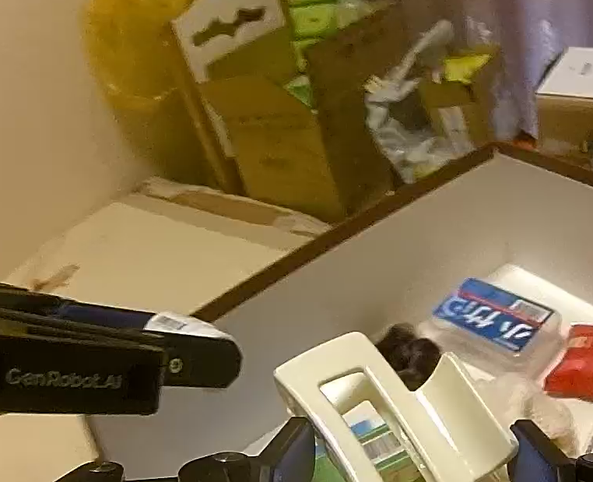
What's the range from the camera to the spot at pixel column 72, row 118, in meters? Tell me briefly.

The z-distance from the camera to the spot at pixel column 72, row 118 is 1.445 m.

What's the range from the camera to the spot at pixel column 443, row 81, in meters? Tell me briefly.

The z-distance from the camera to the spot at pixel column 443, row 81 is 1.016 m.

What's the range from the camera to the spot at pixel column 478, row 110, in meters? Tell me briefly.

The z-distance from the camera to the spot at pixel column 478, row 110 is 0.967 m.

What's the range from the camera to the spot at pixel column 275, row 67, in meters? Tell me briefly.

The z-distance from the camera to the spot at pixel column 275, row 67 is 1.279 m.

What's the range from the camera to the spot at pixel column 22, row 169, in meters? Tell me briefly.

The z-distance from the camera to the spot at pixel column 22, row 169 is 1.391 m.

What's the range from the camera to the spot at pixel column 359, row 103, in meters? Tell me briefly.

The z-distance from the camera to the spot at pixel column 359, row 103 is 1.131 m.

